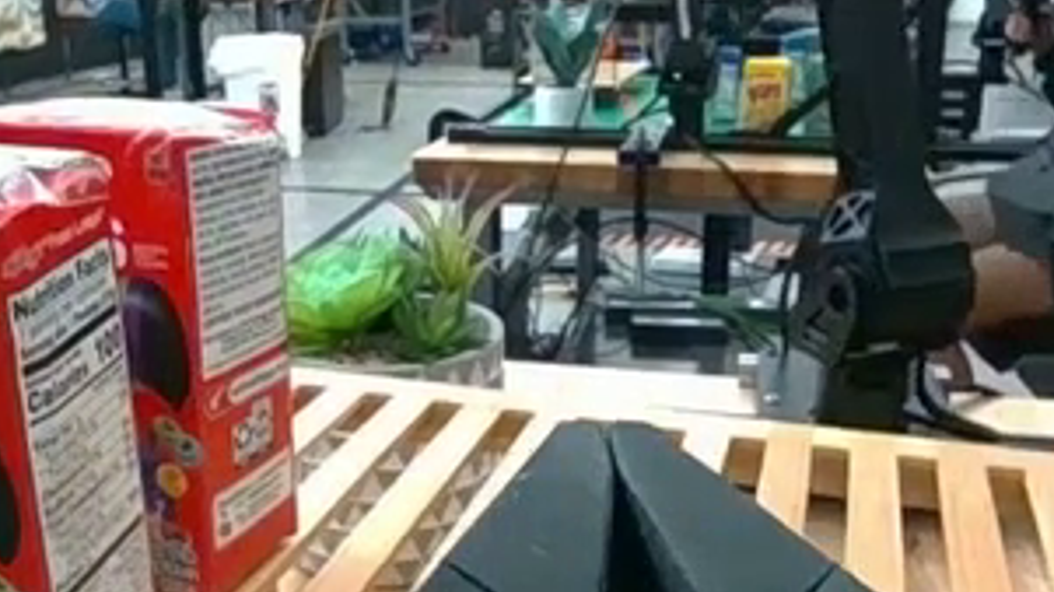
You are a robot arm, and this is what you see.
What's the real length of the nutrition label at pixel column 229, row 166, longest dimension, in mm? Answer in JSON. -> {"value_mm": 54}
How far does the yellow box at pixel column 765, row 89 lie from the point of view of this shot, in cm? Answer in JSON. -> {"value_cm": 182.8}
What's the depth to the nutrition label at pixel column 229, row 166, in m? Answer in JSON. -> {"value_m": 0.267}
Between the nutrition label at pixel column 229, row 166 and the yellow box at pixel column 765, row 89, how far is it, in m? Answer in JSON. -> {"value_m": 1.655}
